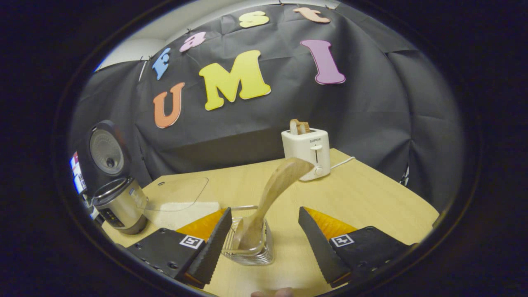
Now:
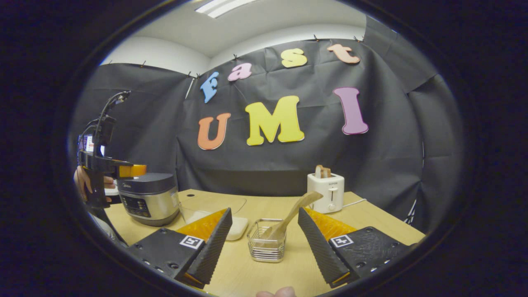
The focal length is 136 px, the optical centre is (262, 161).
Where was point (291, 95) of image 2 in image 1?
[251, 50]
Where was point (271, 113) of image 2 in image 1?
[229, 71]
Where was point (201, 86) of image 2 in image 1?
[153, 66]
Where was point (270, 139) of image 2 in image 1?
[231, 98]
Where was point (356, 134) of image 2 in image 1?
[331, 84]
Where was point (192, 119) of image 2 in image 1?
[146, 100]
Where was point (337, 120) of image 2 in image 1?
[308, 70]
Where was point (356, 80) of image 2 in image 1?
[326, 36]
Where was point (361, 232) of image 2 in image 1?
on the gripper
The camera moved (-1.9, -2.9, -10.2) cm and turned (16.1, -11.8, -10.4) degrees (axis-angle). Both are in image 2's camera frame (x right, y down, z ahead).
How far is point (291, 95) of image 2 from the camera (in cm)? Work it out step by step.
Same point in image 1: (251, 50)
Lens distortion: too large to triangulate
Estimated depth ≈ 71.1 cm
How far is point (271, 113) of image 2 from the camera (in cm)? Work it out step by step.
Same point in image 1: (229, 71)
Lens distortion: too large to triangulate
Estimated depth ≈ 77.2 cm
